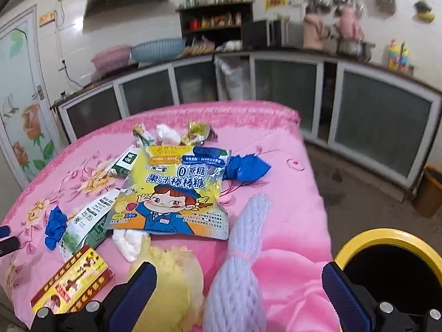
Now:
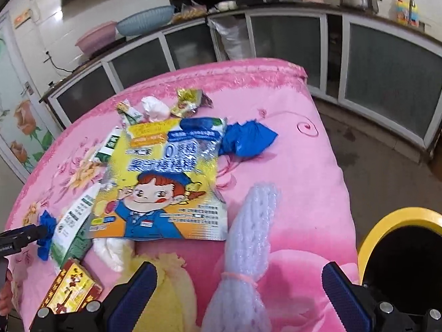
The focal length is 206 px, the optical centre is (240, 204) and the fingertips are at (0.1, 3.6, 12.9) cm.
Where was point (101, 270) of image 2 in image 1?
[113, 259]
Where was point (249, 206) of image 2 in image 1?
[248, 210]
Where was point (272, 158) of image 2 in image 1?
[266, 185]
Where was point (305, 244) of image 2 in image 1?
[290, 246]
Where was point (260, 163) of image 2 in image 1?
[256, 187]
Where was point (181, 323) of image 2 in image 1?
[187, 300]
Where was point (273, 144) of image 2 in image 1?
[267, 174]
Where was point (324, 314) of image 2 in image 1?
[306, 296]
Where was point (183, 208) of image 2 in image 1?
[194, 213]
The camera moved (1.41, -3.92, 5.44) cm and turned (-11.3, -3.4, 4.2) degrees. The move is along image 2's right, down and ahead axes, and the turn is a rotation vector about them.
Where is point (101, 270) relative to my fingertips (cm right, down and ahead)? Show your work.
Same point in image 1: (113, 259)
Lens distortion: large, but it mostly cancels out here
With the camera's turn undone = (113, 259) rotated by (11.3, 3.4, -4.2) degrees = (136, 224)
Parallax in y = 224 - 270 = -46 px
Pixels from centre = 224 - 204 = 20 px
Depth = (focal length * move down - pixels from centre * move ahead) / parallax = (206 * (-3.92) - 20 * 5.44) / (-46) = (-807.52 - 108.8) / (-46) = -916.32 / (-46) = 19.9 cm
Right of the camera: about -16.8 cm
Down from the camera: about 8.0 cm
Offset = (right, down, depth) - fingertips = (-16.8, 8.0, 19.9) - (0.1, 3.6, 12.9) = (-16.9, 4.4, 7.0) cm
Would the fingertips close on that exact spot? no
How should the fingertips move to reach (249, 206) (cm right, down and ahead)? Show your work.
Same point in image 1: (248, 210)
Lens distortion: small
With the camera's turn undone = (248, 210) rotated by (11.3, 3.4, -4.2) degrees = (259, 168)
Parallax in y = 168 - 206 = -38 px
Pixels from centre = 168 - 204 = -36 px
Depth = (focal length * move down - pixels from centre * move ahead) / parallax = (206 * (-3.92) - (-36) * 5.44) / (-38) = (-807.52 - (-195.84)) / (-38) = -611.68 / (-38) = 16.1 cm
Right of the camera = (x - centre x) * depth / focal length = (249 - 240) * 16.1 / 206 = 0.7 cm
Down from the camera = (y - centre y) * depth / focal length = (206 - 204) * 16.1 / 206 = 0.2 cm
Offset = (right, down, depth) - fingertips = (0.7, 0.2, 16.1) - (0.1, 3.6, 12.9) = (0.6, -3.4, 3.2) cm
Would the fingertips close on that exact spot? no
